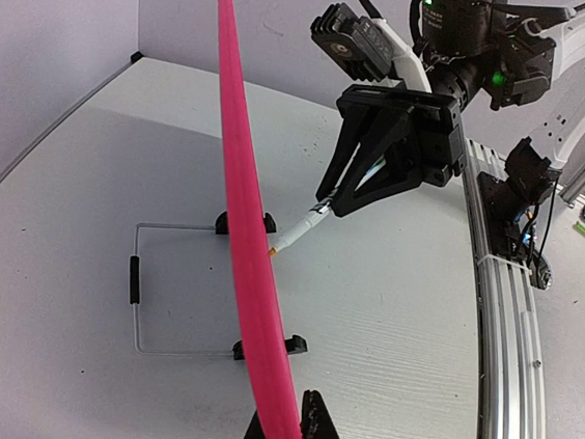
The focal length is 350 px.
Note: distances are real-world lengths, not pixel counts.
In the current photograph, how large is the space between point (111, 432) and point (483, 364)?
16.96 inches

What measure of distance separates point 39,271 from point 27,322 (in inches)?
2.53

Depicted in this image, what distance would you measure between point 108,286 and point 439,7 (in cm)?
41.3

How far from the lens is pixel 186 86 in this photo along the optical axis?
0.615 meters

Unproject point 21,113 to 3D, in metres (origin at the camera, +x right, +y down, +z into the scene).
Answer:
(-0.430, -0.169, 0.429)

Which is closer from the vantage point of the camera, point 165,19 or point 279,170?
point 279,170

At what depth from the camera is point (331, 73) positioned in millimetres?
645

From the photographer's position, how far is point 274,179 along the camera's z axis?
1.660 ft

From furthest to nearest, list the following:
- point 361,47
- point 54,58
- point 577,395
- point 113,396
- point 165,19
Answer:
point 165,19, point 54,58, point 577,395, point 113,396, point 361,47

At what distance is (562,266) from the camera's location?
51.8 centimetres

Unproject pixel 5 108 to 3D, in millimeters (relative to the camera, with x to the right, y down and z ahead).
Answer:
(-430, -168, 391)

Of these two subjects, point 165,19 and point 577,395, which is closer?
point 577,395

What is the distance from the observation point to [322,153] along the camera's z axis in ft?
1.855

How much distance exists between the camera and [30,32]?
0.376 m

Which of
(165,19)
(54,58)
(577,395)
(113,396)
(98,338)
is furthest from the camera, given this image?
(165,19)

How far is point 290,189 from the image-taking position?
0.500 m

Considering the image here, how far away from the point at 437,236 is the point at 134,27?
722 mm

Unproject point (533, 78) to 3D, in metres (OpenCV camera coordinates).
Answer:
(0.220, -0.130, 0.254)

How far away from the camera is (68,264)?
1.149 ft

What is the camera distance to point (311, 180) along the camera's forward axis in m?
0.520

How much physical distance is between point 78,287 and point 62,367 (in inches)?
3.63

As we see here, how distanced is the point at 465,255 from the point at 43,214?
60.2 cm
